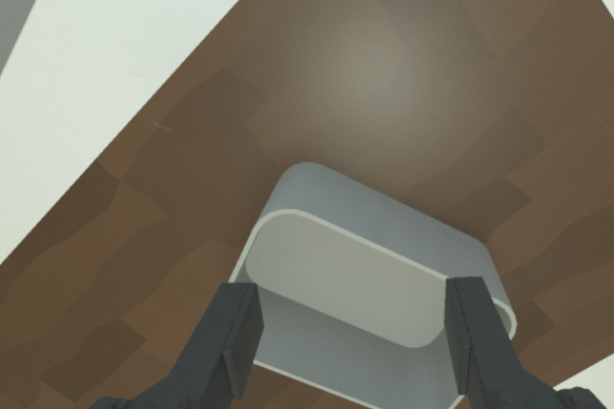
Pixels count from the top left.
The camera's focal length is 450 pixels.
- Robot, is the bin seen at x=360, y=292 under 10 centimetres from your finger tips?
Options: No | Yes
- No
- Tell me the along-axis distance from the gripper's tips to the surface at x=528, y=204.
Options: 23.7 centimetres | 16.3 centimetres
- 16.3 centimetres
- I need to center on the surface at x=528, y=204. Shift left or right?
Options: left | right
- right
